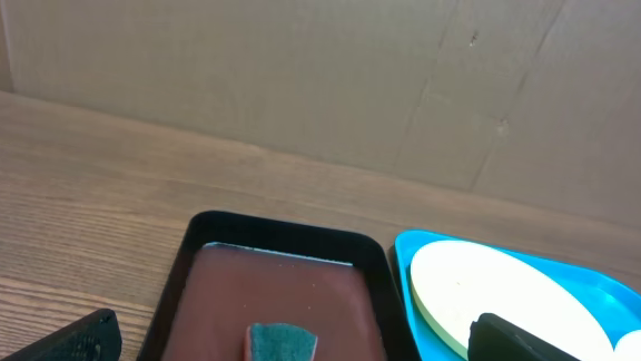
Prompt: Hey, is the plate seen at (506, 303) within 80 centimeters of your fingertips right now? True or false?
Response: True.

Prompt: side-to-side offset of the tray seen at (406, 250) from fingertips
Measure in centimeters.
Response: right by 12.9

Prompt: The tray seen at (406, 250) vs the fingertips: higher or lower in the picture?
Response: Higher.

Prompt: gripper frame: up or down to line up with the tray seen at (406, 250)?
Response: down

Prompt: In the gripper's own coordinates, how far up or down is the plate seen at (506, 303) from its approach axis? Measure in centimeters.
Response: down by 19.2

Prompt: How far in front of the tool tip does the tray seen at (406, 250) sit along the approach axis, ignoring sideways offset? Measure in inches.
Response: 11.3

